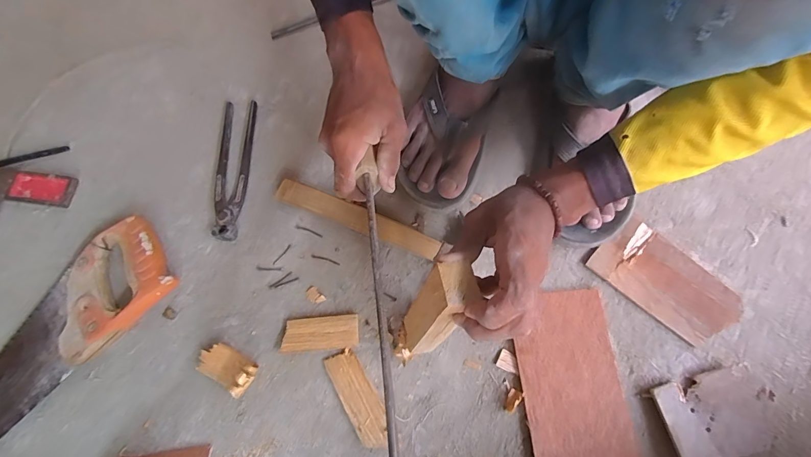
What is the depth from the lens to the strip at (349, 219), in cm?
44.7
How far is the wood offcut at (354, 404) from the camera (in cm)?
39.1
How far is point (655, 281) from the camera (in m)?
0.409
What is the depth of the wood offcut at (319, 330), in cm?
41.3
